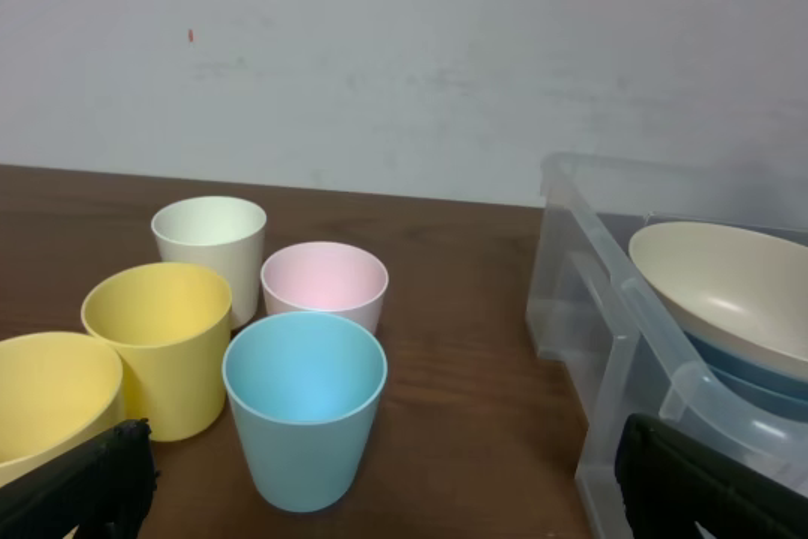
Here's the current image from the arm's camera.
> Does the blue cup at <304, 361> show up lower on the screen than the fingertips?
No
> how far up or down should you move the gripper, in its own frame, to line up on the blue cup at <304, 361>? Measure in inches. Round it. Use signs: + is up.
-4
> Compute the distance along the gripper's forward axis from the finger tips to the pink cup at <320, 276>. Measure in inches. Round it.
9
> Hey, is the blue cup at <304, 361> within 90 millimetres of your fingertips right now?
No
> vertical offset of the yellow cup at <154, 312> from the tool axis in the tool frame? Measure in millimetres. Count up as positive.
-81
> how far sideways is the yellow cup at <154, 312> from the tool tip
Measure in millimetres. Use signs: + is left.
+135
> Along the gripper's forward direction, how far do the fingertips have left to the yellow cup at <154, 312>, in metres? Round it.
0.18
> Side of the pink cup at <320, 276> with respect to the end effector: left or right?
left
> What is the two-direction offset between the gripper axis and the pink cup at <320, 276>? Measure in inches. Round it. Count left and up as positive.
+1, -3
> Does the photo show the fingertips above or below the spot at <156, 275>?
Below
